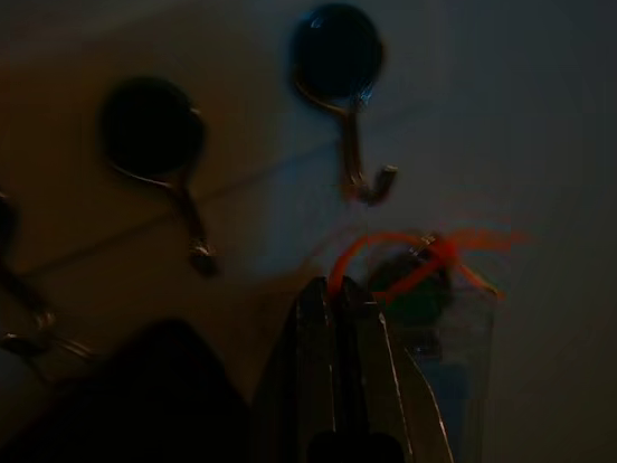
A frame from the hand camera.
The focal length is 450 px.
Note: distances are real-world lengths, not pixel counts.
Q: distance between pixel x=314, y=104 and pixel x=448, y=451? 3.1 in
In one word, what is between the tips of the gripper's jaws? Loop
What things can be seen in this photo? There are several hooks with dark round heads, an orange loop, a clear flat item with a blue patch, and the gripper's jaws.
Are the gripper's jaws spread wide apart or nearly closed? The jaws are nearly closed.
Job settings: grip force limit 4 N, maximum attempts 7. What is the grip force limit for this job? The grip force limit is 4 N.
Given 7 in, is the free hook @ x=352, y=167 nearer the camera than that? yes
